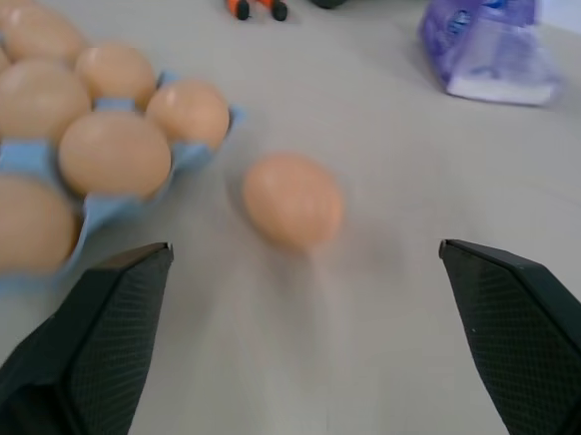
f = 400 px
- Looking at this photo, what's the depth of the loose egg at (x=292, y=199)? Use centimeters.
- About 16.8 cm from the camera.
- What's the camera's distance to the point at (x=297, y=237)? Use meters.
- Approximately 0.168 m.
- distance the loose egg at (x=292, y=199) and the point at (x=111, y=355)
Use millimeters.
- The distance is about 111 mm.
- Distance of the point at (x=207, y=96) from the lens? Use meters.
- Its depth is about 0.199 m.
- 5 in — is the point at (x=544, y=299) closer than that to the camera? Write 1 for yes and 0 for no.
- 1
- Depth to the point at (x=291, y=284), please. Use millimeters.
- 173 mm from the camera.
